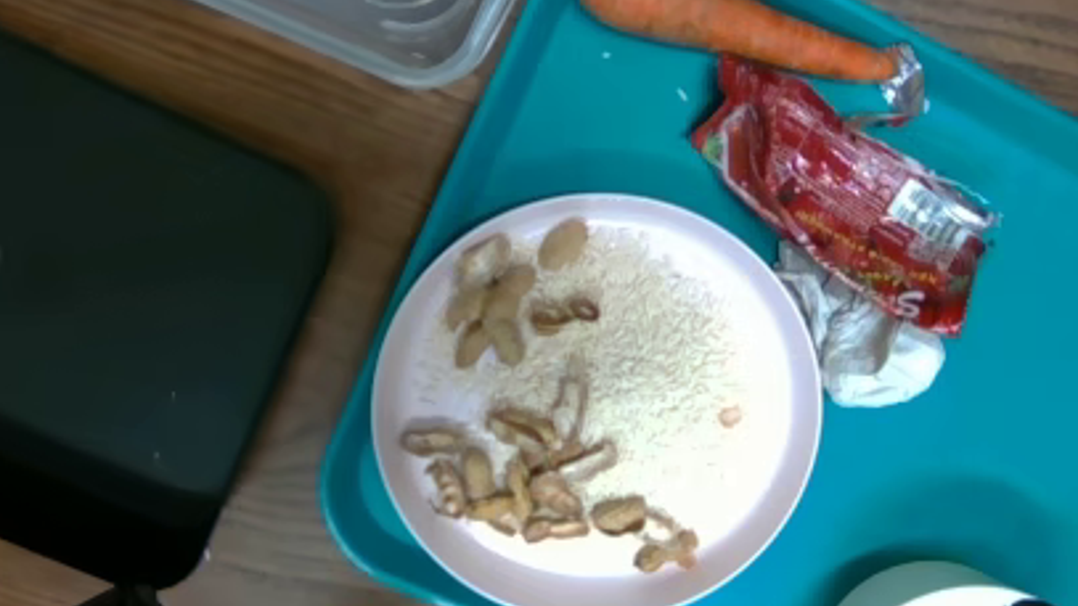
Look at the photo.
### If the arm reached for the image centre instead of the red wrapper, which way would it need to shift to reach the red wrapper, left or right?
Right

### If the red wrapper slid sideways at a constant speed, which way, right or left, would get it out of the photo sooner?
Right

